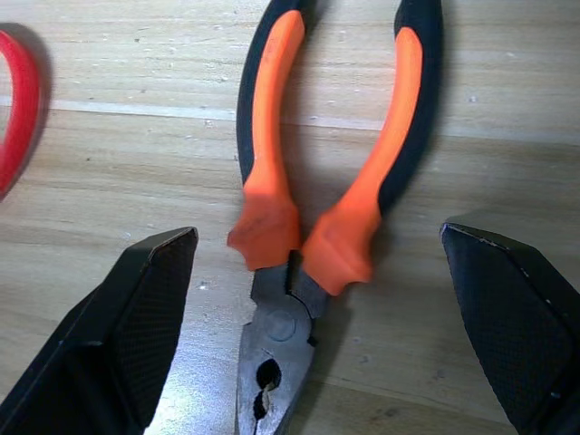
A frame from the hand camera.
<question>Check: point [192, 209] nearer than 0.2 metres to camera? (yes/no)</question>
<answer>yes</answer>
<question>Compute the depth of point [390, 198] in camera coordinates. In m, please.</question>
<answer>Point [390, 198] is at a depth of 0.10 metres.</answer>
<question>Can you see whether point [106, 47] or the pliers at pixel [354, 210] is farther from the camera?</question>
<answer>Between point [106, 47] and the pliers at pixel [354, 210], the object deeper in the scene is point [106, 47].</answer>
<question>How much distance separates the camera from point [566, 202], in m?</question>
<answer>Point [566, 202] lies at roughly 0.10 metres from the camera.</answer>
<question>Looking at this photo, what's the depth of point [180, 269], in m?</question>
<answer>From the lens, point [180, 269] is about 0.09 metres away.</answer>
